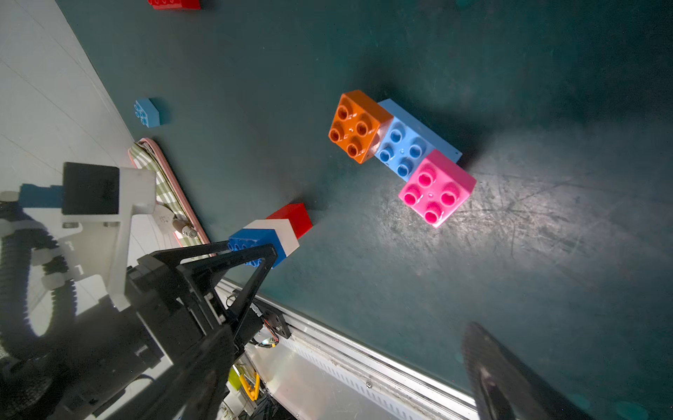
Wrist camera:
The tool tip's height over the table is 129 millimeters.
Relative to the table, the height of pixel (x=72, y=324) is 198 millimeters.
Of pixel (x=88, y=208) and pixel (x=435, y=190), pixel (x=435, y=190) is lower.
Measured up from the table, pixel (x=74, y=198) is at 166 millimeters.
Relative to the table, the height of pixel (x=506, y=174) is 0 millimeters.
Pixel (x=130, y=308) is 174 millimeters above the table.
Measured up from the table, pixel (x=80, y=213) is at 168 millimeters.
